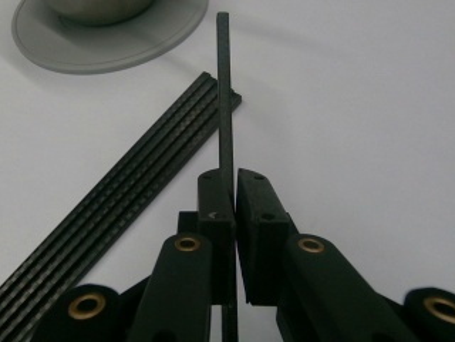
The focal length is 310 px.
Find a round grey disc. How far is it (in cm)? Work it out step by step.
Position in the image: (70, 47)
Opposite edges: (14, 37), (185, 37)
Size in the image = 185 - 14 = 171 px
True size ≈ 13.4 cm
Depth = focal length × true size / size in the image = 310 × 13.4 / 171 = 24.3 cm
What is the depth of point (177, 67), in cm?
21.1
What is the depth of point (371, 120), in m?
0.18
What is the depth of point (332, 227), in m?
0.15
